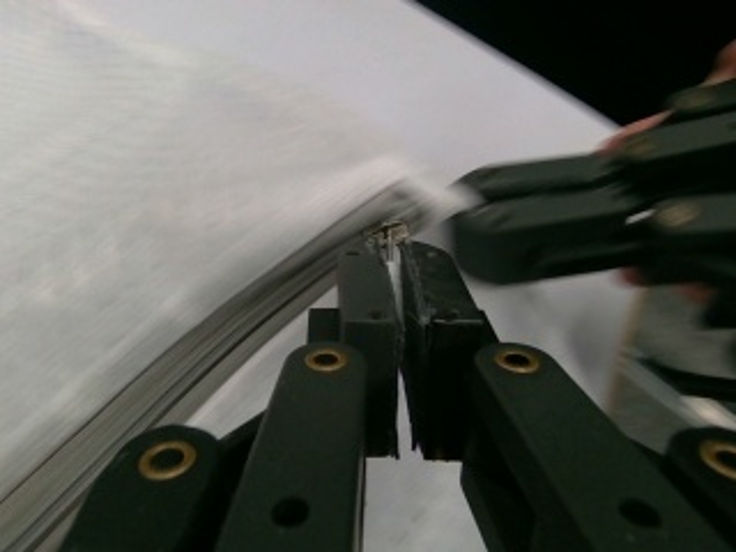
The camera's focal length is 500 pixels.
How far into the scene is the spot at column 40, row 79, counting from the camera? About 19.3 cm.
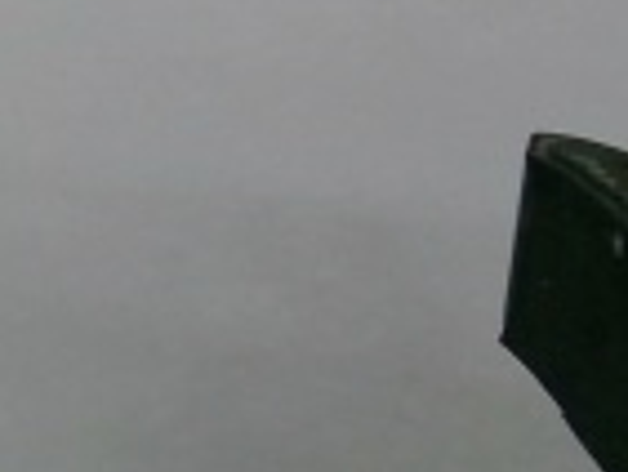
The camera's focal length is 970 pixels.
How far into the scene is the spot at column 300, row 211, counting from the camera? About 17.2 cm.
